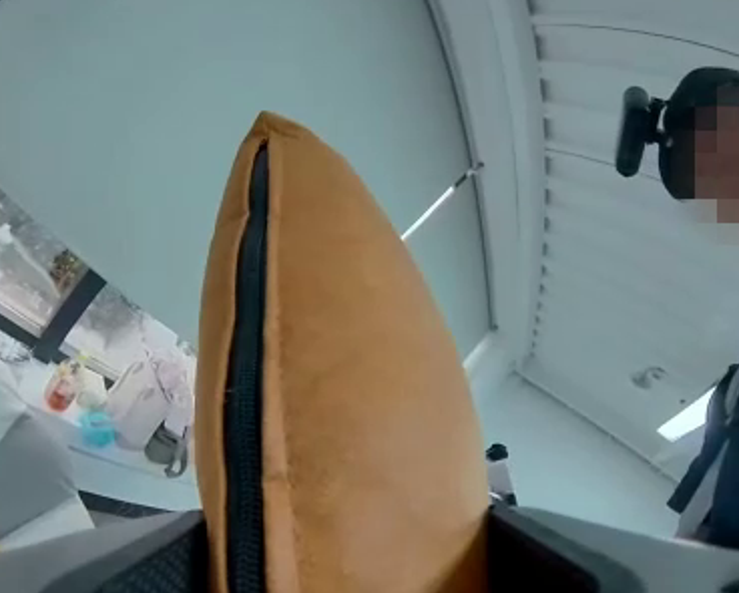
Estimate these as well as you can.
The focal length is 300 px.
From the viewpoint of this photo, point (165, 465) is 34in away.
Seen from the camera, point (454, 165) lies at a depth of 69in.
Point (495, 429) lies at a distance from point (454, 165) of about 105in.
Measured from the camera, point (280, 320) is 3in away.
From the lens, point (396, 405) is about 3in away.
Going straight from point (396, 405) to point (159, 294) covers 45in.
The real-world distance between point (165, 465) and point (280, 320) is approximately 48in.
